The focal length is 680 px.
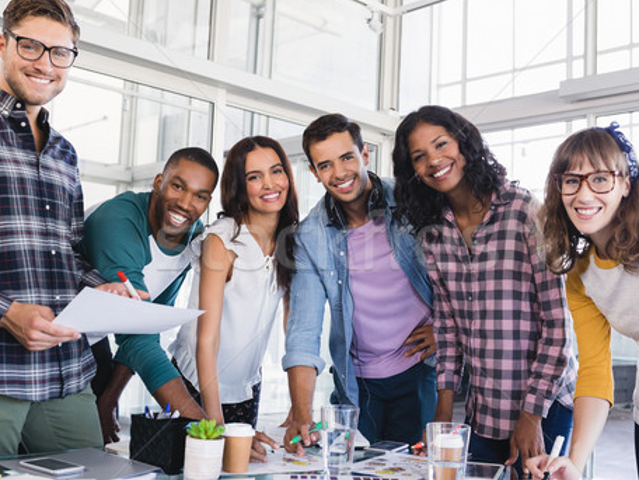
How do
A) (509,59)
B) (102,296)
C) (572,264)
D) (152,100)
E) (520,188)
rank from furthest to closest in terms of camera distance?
(509,59)
(152,100)
(520,188)
(572,264)
(102,296)

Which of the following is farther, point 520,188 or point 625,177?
point 520,188

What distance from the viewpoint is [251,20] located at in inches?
142

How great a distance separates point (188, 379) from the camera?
204 cm

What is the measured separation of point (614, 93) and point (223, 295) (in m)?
2.32

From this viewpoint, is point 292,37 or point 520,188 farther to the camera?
point 292,37

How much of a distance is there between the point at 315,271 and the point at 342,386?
347 millimetres

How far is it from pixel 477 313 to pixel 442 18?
2.87 meters

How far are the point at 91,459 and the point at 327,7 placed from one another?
328 centimetres

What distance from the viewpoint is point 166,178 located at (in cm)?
209

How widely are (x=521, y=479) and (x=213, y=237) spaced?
1044mm

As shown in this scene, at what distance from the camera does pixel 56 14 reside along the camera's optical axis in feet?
5.13

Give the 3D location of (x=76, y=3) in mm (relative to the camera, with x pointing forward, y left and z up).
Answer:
(2903, 1020, 992)

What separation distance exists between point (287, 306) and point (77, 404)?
746 mm

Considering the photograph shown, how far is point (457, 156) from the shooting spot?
1.87 meters

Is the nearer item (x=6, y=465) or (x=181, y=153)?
(x=6, y=465)

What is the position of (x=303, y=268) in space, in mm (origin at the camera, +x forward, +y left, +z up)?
(1976, 46, -84)

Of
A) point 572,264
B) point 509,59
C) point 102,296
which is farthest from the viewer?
point 509,59

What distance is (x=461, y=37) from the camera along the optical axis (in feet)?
13.3

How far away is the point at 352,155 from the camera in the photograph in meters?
1.97

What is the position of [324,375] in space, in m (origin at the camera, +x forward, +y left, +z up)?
(4.04, -0.03, -0.80)

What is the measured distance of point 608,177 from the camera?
1369 mm

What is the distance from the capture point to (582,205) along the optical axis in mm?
1392
